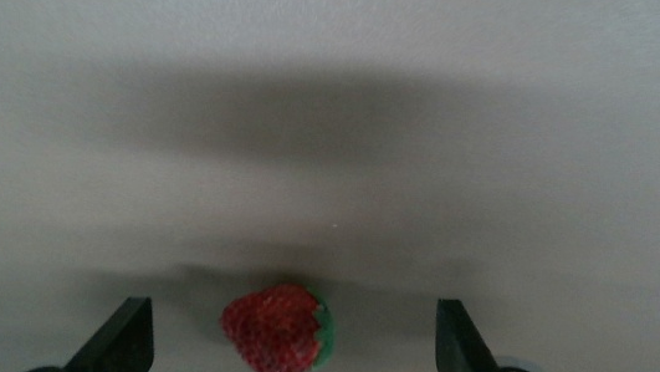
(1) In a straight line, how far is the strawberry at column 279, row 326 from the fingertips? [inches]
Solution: 0.5 in
